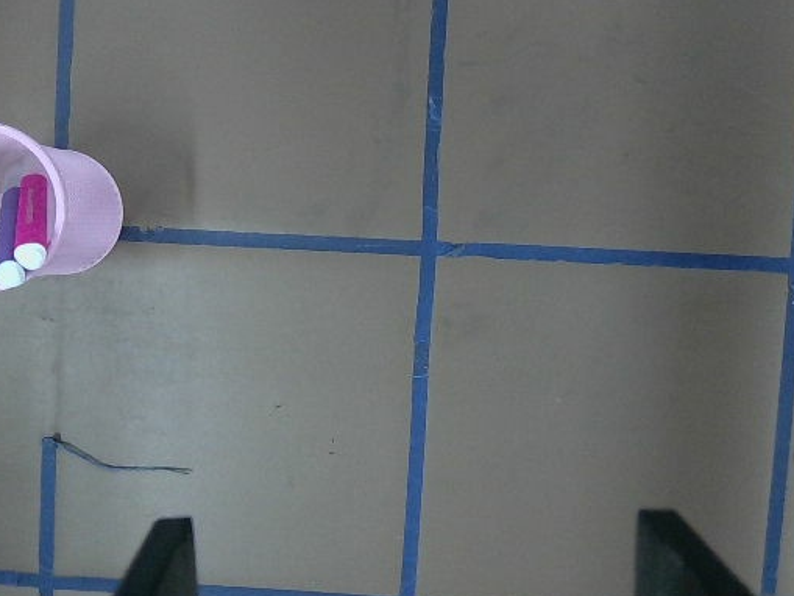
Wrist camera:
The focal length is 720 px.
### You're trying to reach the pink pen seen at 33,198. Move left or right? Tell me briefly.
Left, as far as I can tell.

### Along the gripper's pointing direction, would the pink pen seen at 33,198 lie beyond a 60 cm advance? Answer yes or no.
No

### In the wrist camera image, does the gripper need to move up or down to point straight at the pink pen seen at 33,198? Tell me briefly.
Up.

